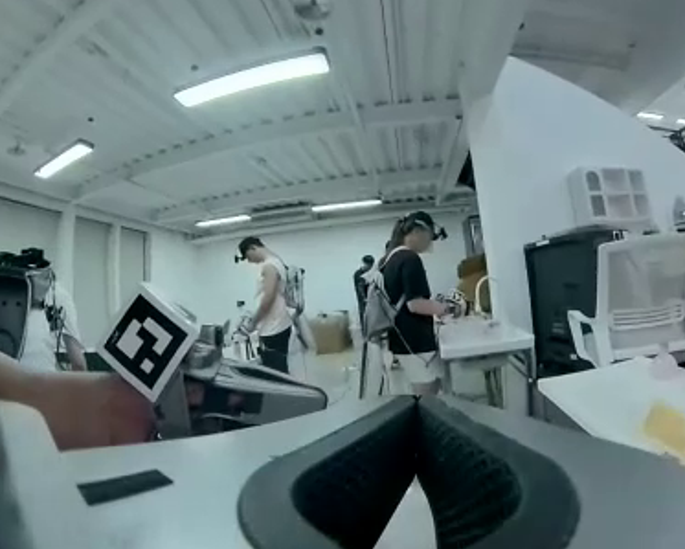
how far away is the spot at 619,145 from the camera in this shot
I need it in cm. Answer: About 212 cm
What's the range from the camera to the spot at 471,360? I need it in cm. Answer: About 127 cm
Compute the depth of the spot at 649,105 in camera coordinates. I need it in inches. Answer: About 124 in
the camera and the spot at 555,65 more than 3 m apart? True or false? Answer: True
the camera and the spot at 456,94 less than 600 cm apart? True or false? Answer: True
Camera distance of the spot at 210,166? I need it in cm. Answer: About 369 cm
